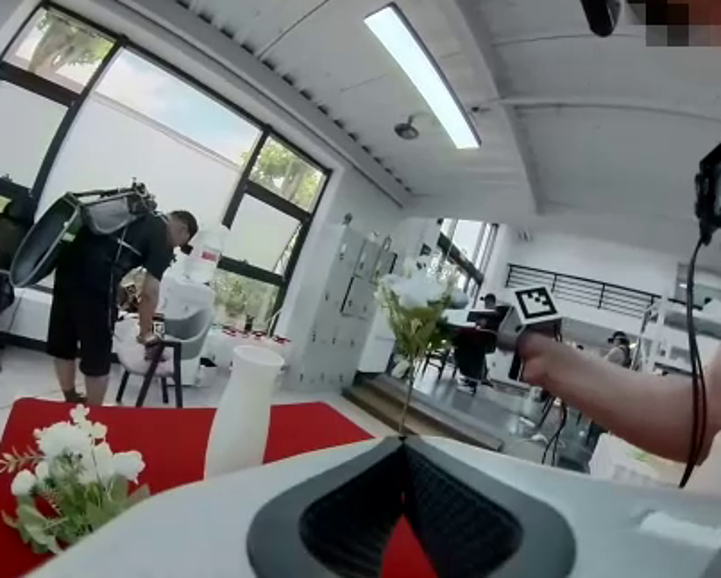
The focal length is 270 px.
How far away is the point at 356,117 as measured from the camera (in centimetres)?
261.5

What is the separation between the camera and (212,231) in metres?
2.07

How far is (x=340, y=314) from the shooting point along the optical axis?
3.04 meters

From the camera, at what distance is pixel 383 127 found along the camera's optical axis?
8.702 ft

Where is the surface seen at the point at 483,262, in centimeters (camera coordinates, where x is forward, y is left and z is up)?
(494.6, -240.5, 55.6)

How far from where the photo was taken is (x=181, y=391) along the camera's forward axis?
1.43 metres

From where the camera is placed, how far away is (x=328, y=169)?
10.976ft

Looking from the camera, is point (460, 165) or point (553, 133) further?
point (460, 165)

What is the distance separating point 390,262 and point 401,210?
1004mm

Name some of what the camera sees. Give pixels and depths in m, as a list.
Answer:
- white vase [244, 407]: 0.374 m

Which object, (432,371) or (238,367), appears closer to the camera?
(238,367)

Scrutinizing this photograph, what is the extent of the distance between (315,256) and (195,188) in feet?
4.66

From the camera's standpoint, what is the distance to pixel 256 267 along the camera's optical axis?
10.158 ft

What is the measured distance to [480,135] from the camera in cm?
216.3

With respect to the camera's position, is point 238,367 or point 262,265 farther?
point 262,265

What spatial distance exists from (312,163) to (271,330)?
6.782ft

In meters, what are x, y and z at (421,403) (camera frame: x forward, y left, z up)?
(2.959, -0.691, -1.355)

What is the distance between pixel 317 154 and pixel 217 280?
5.939ft
